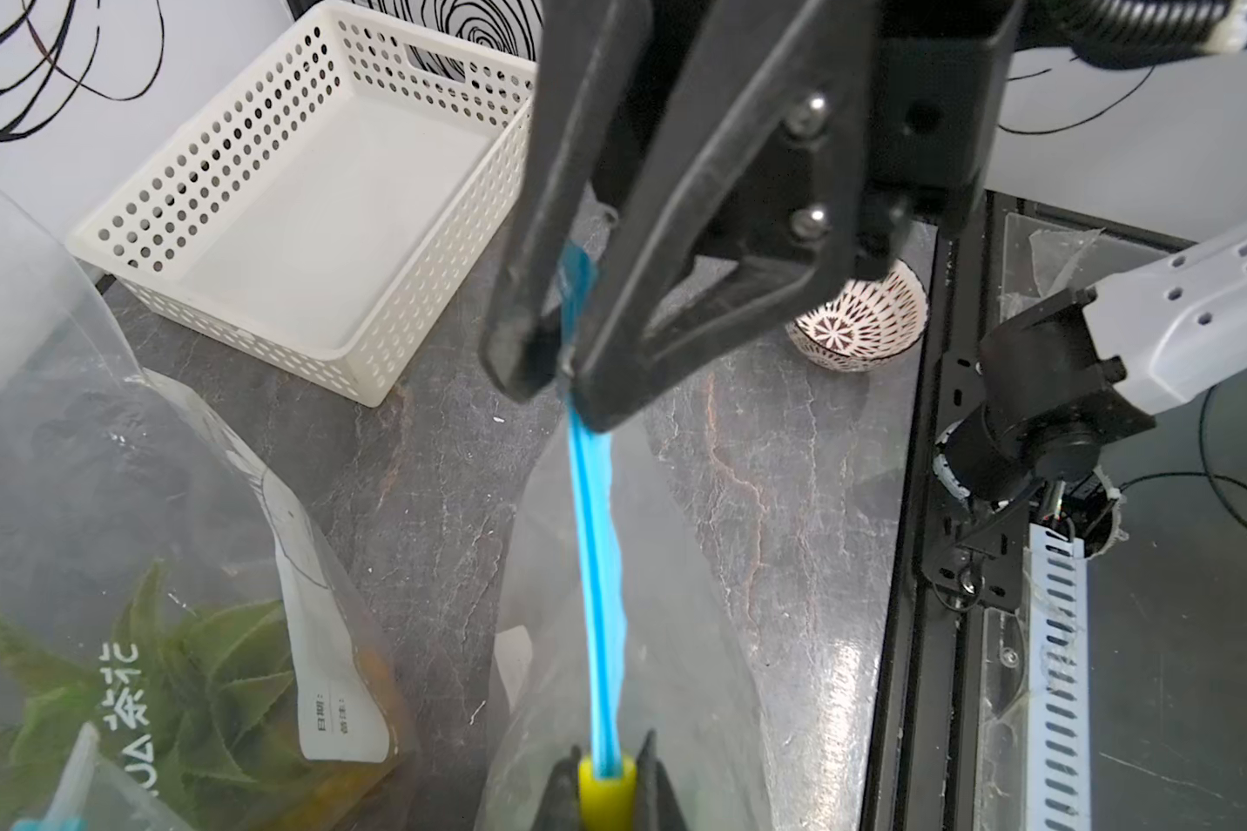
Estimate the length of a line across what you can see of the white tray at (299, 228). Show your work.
Physical size ≈ 26.7 cm
Opposite edges: (213, 100), (467, 270)
Apparent size = √((467 - 213)² + (270 - 100)²) = 306 px
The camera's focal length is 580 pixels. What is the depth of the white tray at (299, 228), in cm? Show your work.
Depth = focal length × physical size / apparent size = 580 × 26.7 / 306 = 50.6 cm
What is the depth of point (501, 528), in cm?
43.7
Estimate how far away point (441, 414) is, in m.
0.477
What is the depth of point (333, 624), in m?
0.279
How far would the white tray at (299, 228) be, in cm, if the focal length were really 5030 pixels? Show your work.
Depth = focal length × physical size / apparent size = 5030 × 26.7 / 306 = 438.9 cm
